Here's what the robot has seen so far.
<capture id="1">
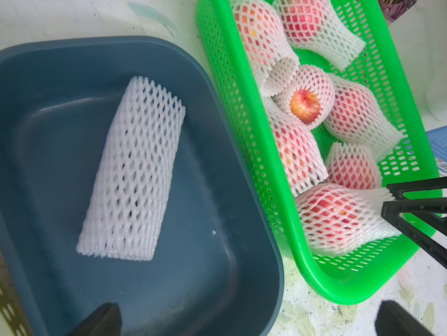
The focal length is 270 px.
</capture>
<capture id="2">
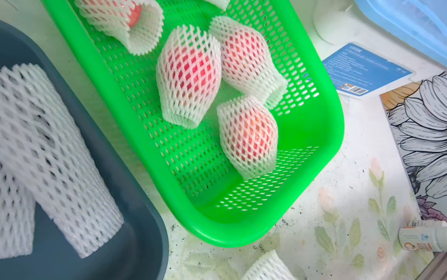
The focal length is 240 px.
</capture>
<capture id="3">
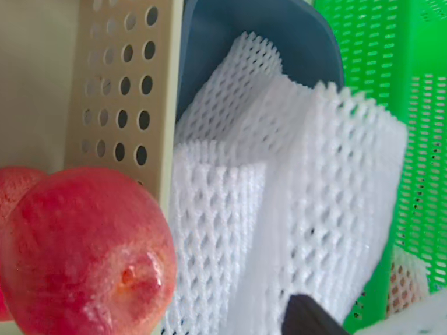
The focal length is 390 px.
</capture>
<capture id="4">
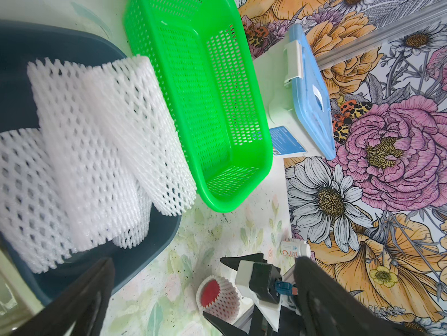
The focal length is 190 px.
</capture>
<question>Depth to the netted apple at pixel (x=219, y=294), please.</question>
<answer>Estimated at 31.9 cm.</answer>
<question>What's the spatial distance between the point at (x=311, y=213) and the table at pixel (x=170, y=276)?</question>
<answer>Estimated: 65.6 cm.</answer>
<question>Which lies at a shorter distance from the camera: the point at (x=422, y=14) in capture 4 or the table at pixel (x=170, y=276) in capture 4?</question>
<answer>The table at pixel (x=170, y=276) in capture 4 is closer to the camera.</answer>
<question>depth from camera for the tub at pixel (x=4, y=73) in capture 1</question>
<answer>It's about 18.2 cm away.</answer>
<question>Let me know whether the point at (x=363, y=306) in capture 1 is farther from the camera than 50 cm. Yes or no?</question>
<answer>no</answer>
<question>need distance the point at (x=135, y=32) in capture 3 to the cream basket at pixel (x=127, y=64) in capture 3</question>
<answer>1.5 cm or so.</answer>
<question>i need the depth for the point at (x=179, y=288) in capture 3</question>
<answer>The depth is 18.5 cm.</answer>
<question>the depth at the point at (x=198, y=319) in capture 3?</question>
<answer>It's roughly 19.5 cm from the lens.</answer>
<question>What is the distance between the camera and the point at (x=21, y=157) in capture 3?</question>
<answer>Roughly 19.5 cm.</answer>
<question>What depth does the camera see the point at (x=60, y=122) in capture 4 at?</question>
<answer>13.5 cm, roughly.</answer>
